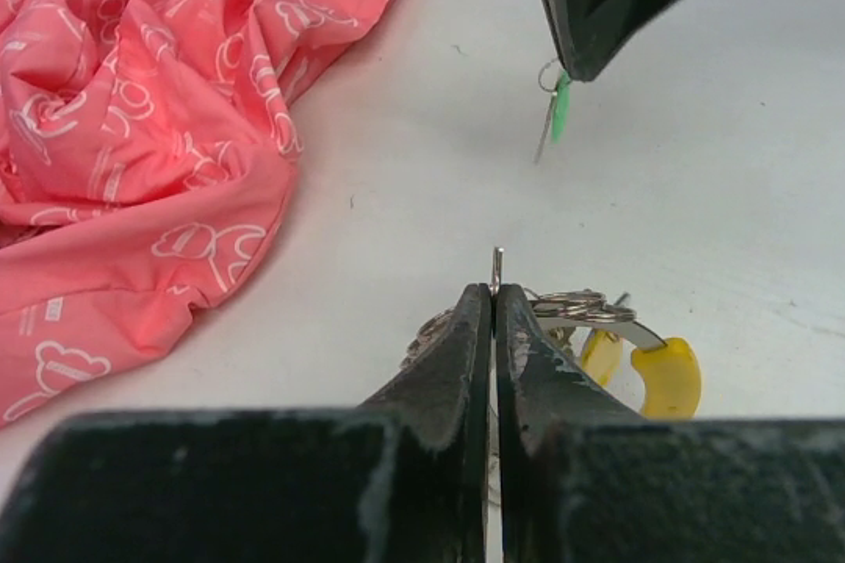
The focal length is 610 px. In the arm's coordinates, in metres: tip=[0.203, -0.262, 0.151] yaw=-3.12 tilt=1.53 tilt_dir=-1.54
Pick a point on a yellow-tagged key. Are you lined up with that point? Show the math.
Yellow-tagged key: at (670, 368)
Where the gripper would land if lowered vertically: (567, 457)
Error right in the image ~ 0.042 m
Error up in the image ~ 0.001 m
Image right, in the arm's axes = (cos(yaw), sin(yaw)) = (cos(-3.12), sin(-3.12)) = (-1.000, -0.022)
Image up, in the arm's axes = (-sin(yaw), cos(yaw)) = (0.022, -1.000)
Move = error right * image right + error up * image up = 0.042 * (-1.000, -0.022) + 0.001 * (0.022, -1.000) = (-0.042, -0.002) m
New position = tip + move = (0.203, -0.262) + (-0.042, -0.002) = (0.161, -0.264) m
Distance to move = sqrt((-0.042)**2 + (-0.002)**2) = 0.042 m
Lined up (within 0.02 m)? 0.042 >= 0.02, so no
